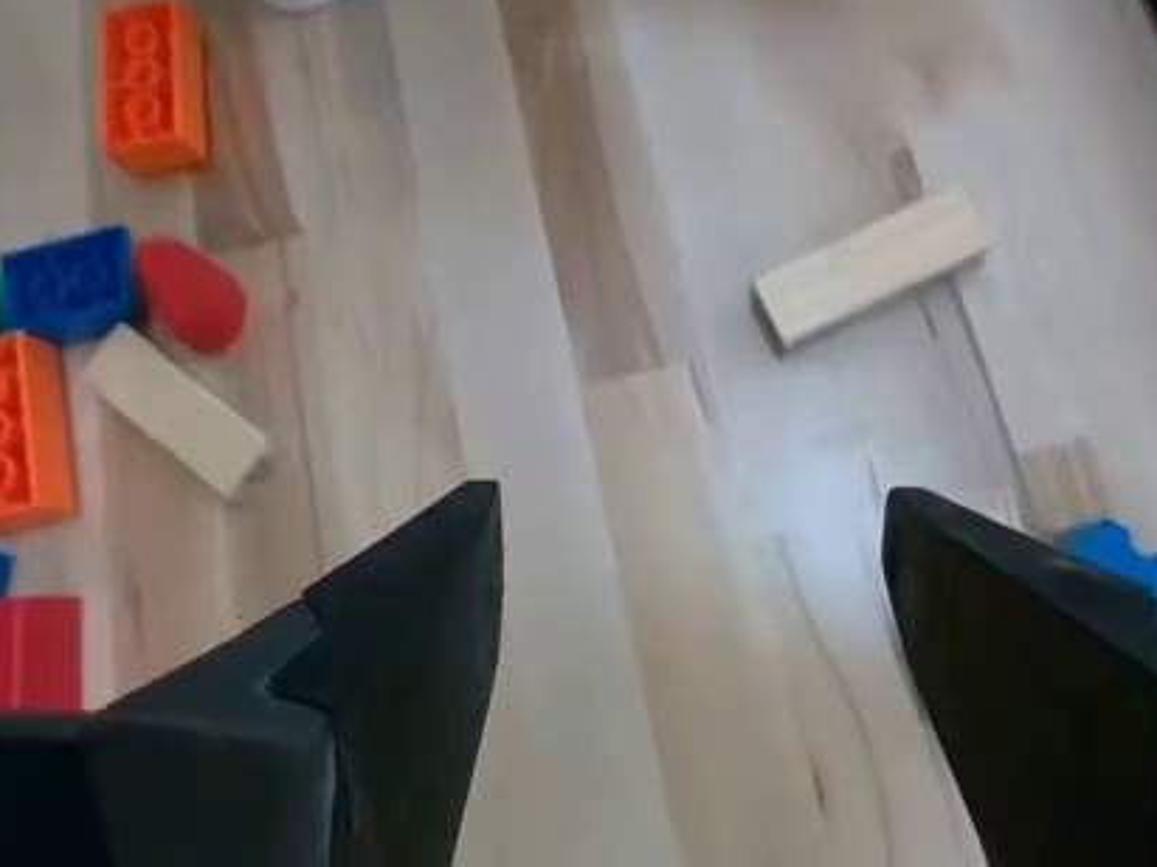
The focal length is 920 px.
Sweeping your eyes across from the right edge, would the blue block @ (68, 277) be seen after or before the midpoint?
after
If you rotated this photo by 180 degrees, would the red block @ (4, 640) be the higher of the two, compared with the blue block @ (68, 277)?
yes
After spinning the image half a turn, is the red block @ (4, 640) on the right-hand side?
yes
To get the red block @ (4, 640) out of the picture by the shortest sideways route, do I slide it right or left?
left
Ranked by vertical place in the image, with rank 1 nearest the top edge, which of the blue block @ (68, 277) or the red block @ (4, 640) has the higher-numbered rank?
the red block
